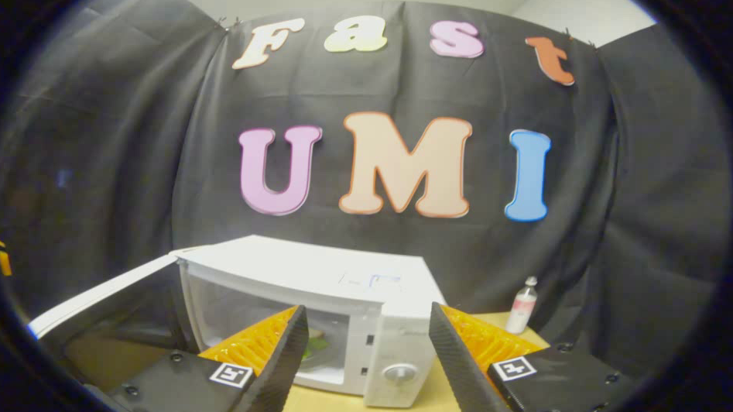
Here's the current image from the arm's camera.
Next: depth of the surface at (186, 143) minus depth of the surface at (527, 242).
I'd say 3.9 inches.
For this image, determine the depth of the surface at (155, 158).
Somewhere near 25.8 inches.
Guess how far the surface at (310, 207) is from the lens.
About 28.1 inches from the camera.
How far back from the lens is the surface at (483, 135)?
It's about 25.4 inches away.
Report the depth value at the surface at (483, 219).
The depth is 25.9 inches.
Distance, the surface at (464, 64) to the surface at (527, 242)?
That's roughly 26.8 inches.
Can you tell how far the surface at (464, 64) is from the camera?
Estimated at 25.4 inches.
